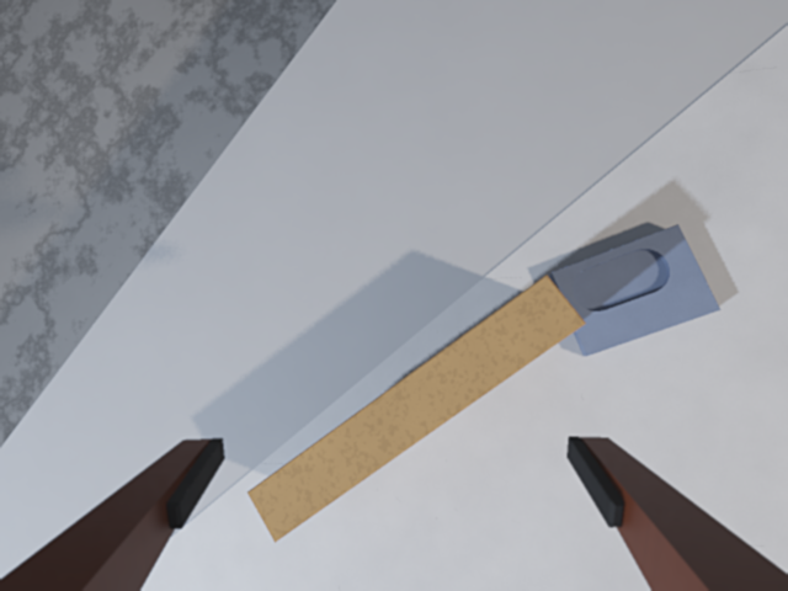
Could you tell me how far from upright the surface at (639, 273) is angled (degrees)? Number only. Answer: 90
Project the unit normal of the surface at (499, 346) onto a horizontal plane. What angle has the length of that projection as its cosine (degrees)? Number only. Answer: 90
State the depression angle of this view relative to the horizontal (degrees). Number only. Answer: 75
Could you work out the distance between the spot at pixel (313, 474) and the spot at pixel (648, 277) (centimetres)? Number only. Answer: 22.6
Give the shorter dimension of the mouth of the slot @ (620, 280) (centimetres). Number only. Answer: 2.8
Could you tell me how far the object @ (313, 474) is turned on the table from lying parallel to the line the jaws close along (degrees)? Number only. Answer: 35
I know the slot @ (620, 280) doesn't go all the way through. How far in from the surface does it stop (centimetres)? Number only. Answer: 0.6
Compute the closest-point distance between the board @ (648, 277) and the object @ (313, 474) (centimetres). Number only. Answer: 0.4
